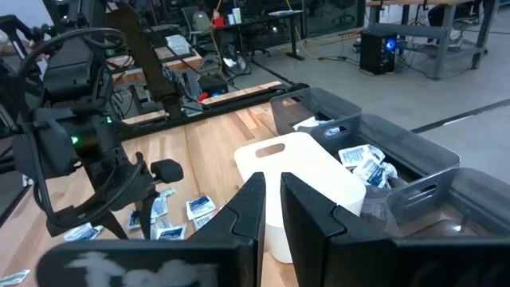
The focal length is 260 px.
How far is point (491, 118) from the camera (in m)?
1.993
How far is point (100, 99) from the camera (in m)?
0.319
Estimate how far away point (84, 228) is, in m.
0.444
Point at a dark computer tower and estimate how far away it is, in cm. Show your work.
Pixel: (378, 41)
Endpoints: (376, 74), (379, 32)
Size in the image = sqrt((379 - 376)^2 + (74 - 32)^2) = 42 px
Physical size: about 47.6 cm
Depth = focal length * physical size / size in the image = 260 * 47.6 / 42 = 294.7 cm
